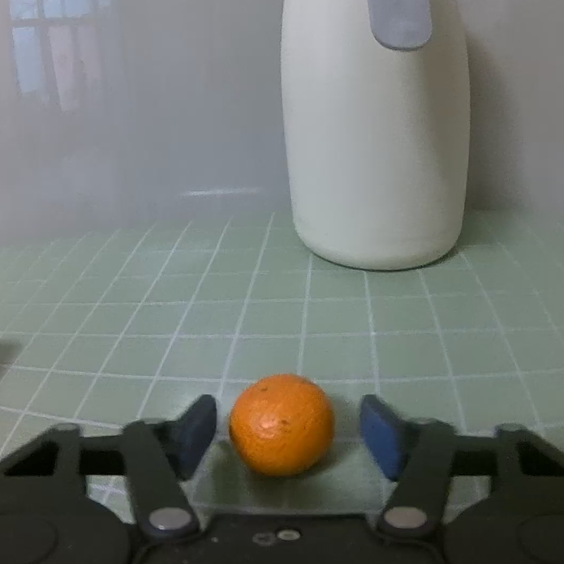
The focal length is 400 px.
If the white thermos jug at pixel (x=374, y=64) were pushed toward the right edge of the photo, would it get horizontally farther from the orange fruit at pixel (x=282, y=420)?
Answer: yes
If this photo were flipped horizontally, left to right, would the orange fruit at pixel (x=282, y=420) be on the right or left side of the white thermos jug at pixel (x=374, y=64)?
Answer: right
